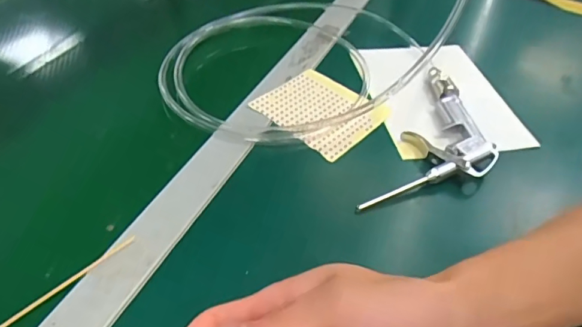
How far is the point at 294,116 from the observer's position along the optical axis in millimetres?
483

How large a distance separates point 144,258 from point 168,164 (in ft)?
1.454

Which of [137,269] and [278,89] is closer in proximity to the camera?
[137,269]

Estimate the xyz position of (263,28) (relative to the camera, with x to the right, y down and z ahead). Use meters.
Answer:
(-0.036, -0.173, 0.604)

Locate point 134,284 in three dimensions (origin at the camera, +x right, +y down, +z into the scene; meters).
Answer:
(-0.112, 0.086, 0.337)

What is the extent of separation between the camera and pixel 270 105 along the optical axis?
488 millimetres

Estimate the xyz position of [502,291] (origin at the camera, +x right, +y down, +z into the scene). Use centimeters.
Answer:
(11.6, 7.0, 25.8)

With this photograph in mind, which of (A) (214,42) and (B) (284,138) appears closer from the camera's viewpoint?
(B) (284,138)

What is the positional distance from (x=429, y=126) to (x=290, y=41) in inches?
9.00

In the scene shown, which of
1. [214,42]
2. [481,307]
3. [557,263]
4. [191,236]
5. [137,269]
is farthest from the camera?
[214,42]

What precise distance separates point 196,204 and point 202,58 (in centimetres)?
29.0

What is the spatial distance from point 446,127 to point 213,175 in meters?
0.232

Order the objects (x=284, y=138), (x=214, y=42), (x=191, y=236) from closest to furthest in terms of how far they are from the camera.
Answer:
(x=191, y=236)
(x=284, y=138)
(x=214, y=42)

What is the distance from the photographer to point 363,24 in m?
0.617

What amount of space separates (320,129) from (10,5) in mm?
467

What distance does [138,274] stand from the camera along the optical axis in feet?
1.122

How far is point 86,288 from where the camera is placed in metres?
0.324

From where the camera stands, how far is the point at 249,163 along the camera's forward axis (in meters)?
0.438

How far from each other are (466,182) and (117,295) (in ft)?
1.023

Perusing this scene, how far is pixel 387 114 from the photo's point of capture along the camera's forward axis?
49.0cm

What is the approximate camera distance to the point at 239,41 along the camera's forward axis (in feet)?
2.008

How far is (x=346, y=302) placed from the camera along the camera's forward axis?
219mm

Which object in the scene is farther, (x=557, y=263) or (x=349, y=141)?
(x=349, y=141)
